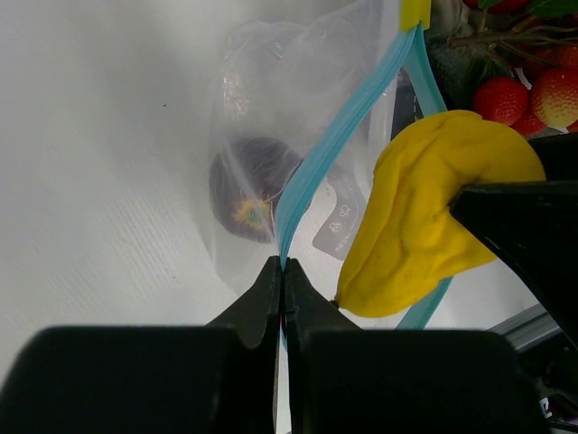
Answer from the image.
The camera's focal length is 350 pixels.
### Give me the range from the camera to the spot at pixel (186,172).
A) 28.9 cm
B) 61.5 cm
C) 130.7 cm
A)

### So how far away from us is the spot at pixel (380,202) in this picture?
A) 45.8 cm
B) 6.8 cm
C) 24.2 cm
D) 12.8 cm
D)

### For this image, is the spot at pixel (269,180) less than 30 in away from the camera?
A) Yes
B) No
A)

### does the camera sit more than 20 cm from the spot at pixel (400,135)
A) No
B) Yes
A)

